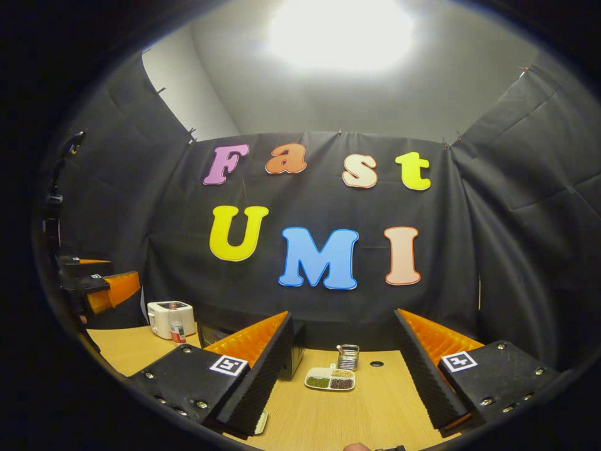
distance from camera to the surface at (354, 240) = 88.4 cm
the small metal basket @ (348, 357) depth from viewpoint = 57.6 cm
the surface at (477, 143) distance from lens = 71.5 cm
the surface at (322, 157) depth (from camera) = 109.3 cm
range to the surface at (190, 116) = 202.1 cm
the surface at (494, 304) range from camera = 49.6 cm
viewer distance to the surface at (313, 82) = 194.8 cm
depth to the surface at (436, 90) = 146.8 cm
